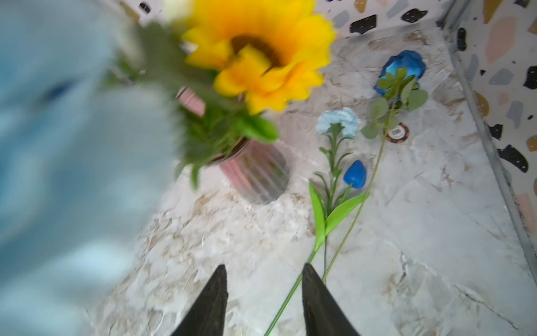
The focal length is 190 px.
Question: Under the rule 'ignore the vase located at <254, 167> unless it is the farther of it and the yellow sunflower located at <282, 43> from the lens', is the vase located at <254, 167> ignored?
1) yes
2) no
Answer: 2

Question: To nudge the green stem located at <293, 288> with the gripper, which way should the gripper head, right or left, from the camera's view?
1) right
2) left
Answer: 1

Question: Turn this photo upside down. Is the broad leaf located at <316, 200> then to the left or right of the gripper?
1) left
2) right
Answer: 1

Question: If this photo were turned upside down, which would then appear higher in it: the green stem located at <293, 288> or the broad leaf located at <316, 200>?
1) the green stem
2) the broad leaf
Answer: 1

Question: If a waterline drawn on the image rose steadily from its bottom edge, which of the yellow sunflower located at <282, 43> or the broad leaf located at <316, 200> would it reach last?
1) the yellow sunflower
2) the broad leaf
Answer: 1

